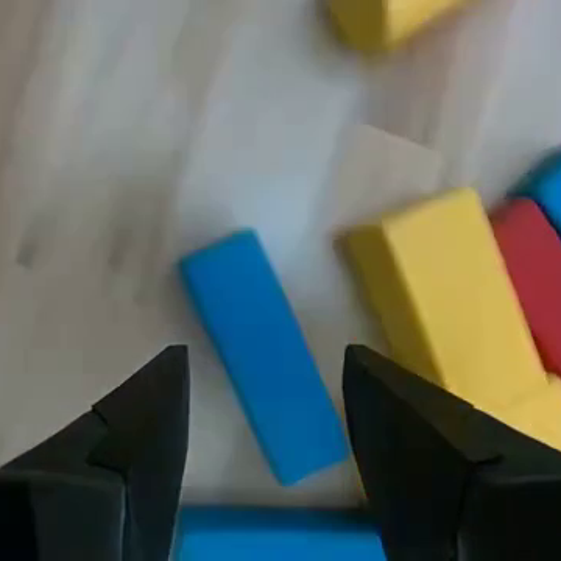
Prompt: If this photo were rotated 180 degrees, which side of the blue block at (229,278) would the yellow block at (368,31) be on: right or left?
a) right
b) left
Response: b) left

Prompt: Sliding the yellow block at (368,31) straight sideways out of the frame, which way is the longer trip, left or right?
a) left
b) right
Response: a) left

Prompt: If the image were displayed upside down on a monitor, which of the blue block at (229,278) or the yellow block at (368,31) would a viewer see further up the screen?
a) the yellow block
b) the blue block
Response: b) the blue block

